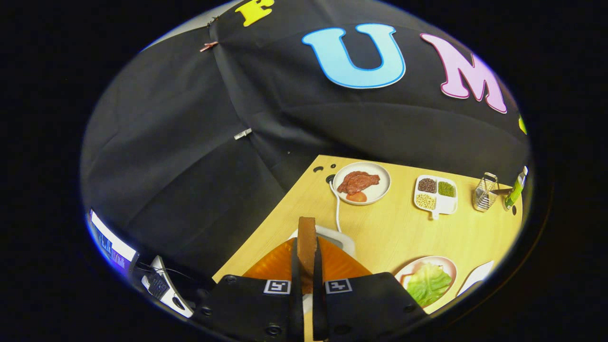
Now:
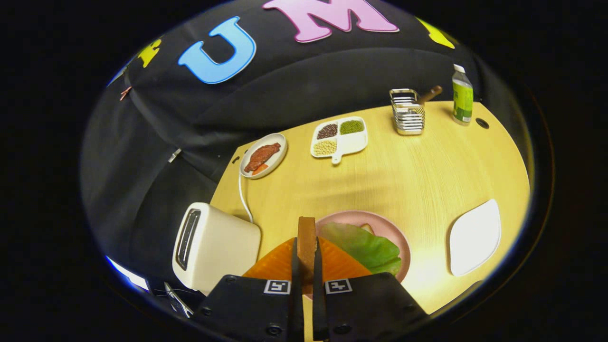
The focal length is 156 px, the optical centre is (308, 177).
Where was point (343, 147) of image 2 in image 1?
[440, 206]
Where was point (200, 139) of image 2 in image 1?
[279, 129]
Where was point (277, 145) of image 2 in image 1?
[377, 178]
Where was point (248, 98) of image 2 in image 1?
[365, 116]
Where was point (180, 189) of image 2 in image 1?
[233, 171]
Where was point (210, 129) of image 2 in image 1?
[299, 125]
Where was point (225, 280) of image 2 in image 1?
on the gripper
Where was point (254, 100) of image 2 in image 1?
[370, 122]
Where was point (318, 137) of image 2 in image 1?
[419, 187]
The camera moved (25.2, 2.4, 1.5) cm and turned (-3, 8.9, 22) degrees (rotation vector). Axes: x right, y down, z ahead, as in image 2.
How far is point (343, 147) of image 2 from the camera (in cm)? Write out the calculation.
Same point in image 1: (440, 206)
Lens distortion: too large to triangulate
Estimated depth ~ 38.0 cm
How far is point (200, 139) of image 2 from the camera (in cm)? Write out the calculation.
Same point in image 1: (279, 129)
Lens distortion: too large to triangulate
Estimated depth ~ 73.7 cm
